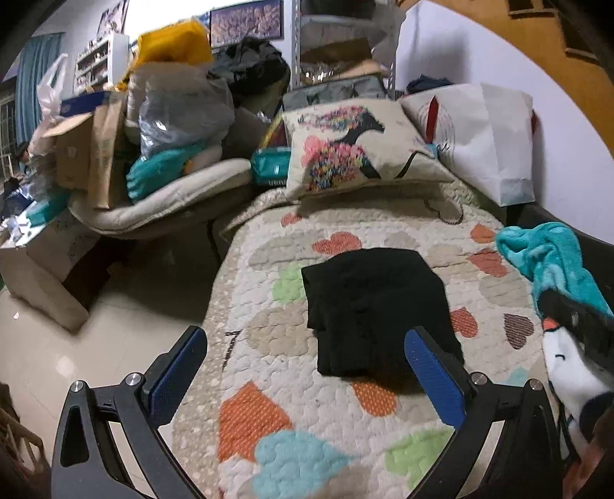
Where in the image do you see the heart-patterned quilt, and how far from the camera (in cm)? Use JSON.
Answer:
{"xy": [307, 422], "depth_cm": 20.1}

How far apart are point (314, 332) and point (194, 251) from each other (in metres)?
0.917

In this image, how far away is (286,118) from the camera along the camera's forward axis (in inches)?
23.41

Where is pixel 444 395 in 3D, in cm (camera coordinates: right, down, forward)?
(5.2, 5.1, 6.6)

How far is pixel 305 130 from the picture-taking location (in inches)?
19.86

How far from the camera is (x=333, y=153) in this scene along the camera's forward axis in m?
0.452

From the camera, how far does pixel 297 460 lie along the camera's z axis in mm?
167

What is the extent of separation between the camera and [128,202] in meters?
0.534

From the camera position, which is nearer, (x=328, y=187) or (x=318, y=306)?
(x=318, y=306)

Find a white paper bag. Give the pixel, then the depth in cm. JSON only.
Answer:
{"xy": [487, 142], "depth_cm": 41.0}

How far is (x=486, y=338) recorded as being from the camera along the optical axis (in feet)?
0.858

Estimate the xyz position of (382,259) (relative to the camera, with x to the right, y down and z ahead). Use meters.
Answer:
(0.102, 0.002, 0.306)

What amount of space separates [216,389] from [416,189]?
1.971 feet

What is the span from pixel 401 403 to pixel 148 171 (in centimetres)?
69.2

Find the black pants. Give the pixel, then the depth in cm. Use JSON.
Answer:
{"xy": [378, 311], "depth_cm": 25.9}

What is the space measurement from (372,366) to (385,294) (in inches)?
3.54

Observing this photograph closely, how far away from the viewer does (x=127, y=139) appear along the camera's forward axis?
21.91 inches

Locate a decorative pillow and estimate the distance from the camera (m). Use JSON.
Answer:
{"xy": [357, 146], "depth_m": 0.449}

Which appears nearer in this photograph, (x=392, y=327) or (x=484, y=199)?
(x=392, y=327)

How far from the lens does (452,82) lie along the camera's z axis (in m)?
0.414

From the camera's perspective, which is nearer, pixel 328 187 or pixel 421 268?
pixel 421 268
